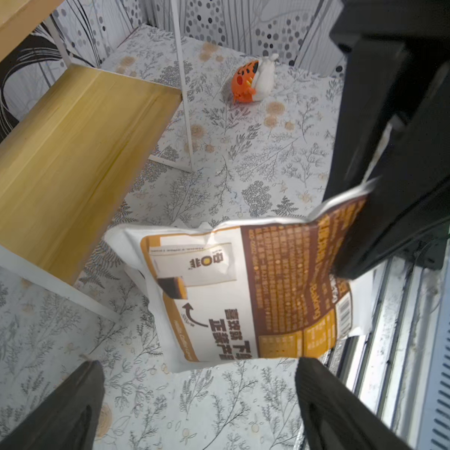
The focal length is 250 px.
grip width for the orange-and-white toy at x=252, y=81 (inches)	4
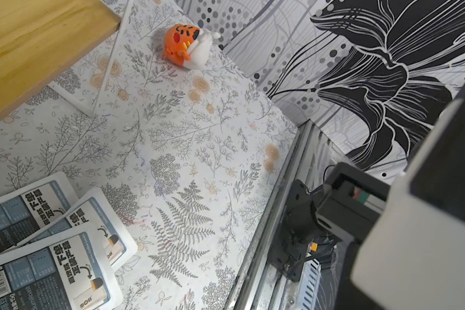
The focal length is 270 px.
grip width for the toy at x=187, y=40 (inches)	3
